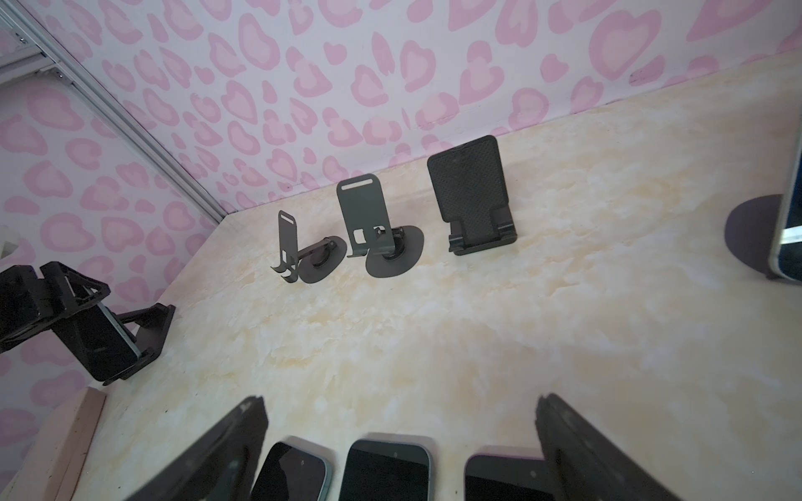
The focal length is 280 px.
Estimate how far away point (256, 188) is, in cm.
69.4
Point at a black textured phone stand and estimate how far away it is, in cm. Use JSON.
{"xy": [466, 171], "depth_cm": 27.6}
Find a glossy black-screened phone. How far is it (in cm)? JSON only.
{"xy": [296, 474], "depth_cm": 23.2}
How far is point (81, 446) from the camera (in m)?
0.366
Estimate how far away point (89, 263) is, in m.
0.562
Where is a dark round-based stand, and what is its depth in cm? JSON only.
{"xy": [382, 266], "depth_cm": 35.9}
